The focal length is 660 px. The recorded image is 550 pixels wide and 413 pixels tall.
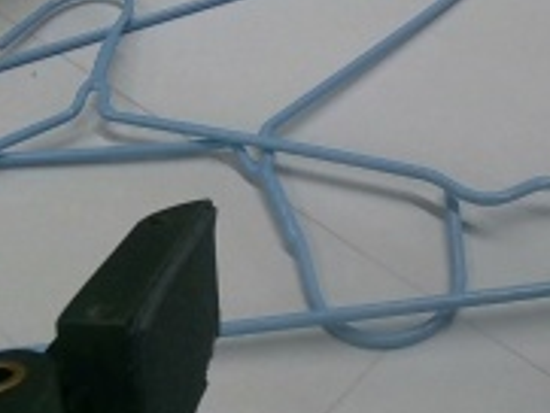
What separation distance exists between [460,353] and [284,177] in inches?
3.54

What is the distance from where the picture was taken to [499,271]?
197 mm

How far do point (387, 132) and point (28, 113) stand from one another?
147 millimetres

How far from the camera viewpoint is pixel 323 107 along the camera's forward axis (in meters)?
0.257

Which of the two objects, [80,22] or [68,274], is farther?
[80,22]

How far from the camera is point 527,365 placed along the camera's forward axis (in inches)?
6.90

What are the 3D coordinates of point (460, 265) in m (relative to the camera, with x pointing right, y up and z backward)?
(0.058, -0.018, -0.199)

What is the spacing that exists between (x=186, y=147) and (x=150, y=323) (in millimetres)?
182

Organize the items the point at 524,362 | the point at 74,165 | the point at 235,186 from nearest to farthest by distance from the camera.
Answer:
the point at 524,362, the point at 235,186, the point at 74,165

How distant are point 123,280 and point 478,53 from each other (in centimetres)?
22.3

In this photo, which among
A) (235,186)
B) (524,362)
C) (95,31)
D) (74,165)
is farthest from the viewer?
(95,31)

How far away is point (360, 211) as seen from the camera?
8.70 inches

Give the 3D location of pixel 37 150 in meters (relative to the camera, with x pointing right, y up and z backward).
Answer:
(-0.089, 0.021, -0.263)

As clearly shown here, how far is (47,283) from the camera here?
222 mm

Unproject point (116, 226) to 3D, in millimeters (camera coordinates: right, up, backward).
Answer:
(-53, -7, -233)

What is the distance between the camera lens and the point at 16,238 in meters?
0.237

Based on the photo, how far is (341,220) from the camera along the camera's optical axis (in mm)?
219

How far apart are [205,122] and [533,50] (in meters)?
0.136

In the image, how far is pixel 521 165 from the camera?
22.3 centimetres

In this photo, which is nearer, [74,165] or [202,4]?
[74,165]

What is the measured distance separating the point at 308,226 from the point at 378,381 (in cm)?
6.0

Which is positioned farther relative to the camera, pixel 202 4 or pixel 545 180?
pixel 202 4

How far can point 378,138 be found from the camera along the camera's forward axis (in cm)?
24.2
